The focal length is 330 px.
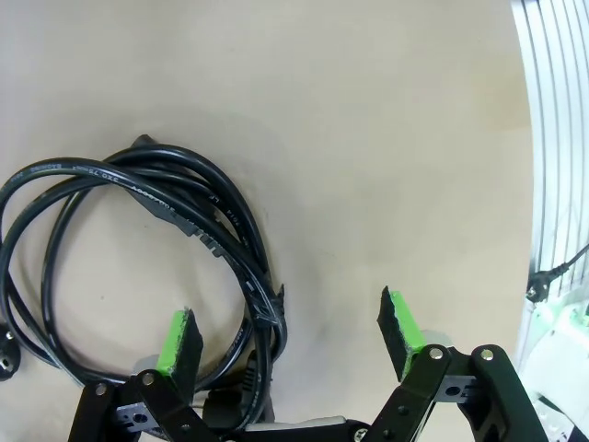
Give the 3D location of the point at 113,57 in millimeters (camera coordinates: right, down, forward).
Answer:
(-82, -76, 122)

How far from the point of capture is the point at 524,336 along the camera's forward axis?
383mm

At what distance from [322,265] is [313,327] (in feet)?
0.12

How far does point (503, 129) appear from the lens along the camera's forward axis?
15.3 cm

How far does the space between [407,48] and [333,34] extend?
0.04 meters

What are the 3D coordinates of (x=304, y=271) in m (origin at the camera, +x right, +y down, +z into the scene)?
(0.004, 0.022, 0.163)

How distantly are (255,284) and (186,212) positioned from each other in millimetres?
43

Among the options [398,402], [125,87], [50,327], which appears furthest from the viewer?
[50,327]

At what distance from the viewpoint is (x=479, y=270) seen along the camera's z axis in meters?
0.18

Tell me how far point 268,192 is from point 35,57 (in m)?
0.14

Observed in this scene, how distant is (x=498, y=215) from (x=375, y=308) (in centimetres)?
8.9

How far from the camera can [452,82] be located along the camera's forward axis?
0.468 feet

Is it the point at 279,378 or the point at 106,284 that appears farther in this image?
the point at 279,378

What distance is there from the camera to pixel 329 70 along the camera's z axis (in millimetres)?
136

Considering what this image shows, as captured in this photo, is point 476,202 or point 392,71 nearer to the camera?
point 392,71

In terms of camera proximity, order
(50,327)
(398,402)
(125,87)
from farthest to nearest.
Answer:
(50,327)
(125,87)
(398,402)

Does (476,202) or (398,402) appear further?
(476,202)

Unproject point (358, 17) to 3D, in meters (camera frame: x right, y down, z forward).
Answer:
(0.029, -0.095, 0.130)

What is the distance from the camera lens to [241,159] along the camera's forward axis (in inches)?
5.66

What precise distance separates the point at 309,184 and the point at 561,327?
0.47 metres

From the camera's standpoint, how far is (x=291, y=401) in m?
0.19

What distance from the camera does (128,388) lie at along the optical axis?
0.297 feet

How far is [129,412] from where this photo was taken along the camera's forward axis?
0.08 metres
